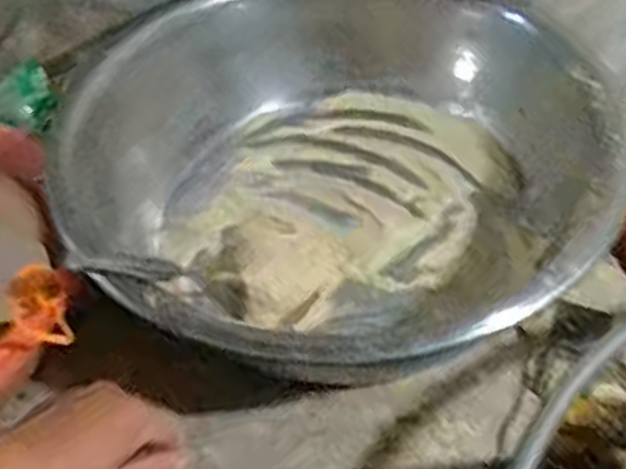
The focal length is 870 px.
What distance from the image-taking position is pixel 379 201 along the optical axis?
1.063 m

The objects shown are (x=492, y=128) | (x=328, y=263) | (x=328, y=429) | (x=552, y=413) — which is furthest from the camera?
(x=492, y=128)

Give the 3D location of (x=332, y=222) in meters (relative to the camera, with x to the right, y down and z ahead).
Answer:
(0.024, -0.016, 1.031)

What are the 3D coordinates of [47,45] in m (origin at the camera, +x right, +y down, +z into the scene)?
(-0.336, -0.242, 1.113)

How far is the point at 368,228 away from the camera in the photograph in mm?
1030

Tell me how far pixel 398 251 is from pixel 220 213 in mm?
214

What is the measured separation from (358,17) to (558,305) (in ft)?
1.487

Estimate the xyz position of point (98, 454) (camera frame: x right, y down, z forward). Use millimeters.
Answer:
(-117, 119, 511)

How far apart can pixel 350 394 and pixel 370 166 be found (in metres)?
0.329

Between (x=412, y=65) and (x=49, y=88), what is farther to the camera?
(x=412, y=65)

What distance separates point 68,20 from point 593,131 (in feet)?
2.146

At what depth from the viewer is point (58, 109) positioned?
96.1cm

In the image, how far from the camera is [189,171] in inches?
43.03

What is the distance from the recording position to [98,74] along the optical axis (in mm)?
950

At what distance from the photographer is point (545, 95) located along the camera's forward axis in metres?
1.068

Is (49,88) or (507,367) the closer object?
(507,367)

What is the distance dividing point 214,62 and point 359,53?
19.0 centimetres

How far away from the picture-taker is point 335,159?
3.648 ft

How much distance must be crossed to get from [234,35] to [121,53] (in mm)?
165

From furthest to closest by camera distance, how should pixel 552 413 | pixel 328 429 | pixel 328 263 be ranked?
pixel 328 263 → pixel 328 429 → pixel 552 413

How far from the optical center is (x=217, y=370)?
0.879 metres

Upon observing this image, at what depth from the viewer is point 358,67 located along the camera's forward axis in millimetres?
1139

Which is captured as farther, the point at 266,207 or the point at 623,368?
the point at 266,207
